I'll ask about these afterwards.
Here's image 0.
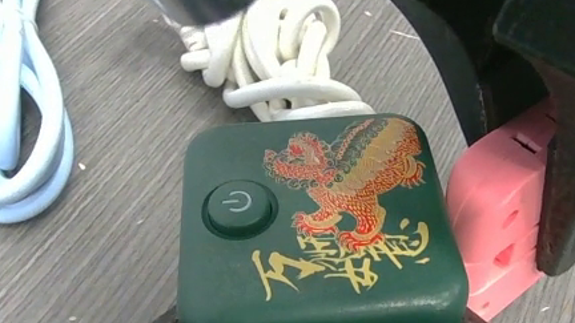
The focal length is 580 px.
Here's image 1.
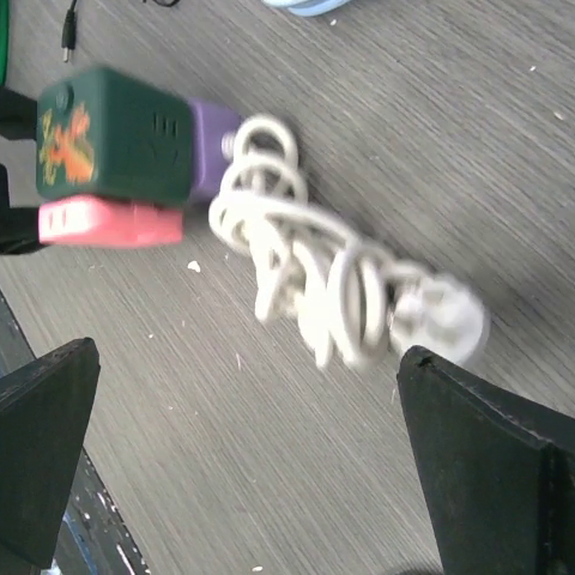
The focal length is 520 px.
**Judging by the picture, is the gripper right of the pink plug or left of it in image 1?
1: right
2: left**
1

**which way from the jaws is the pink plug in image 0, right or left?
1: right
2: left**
1

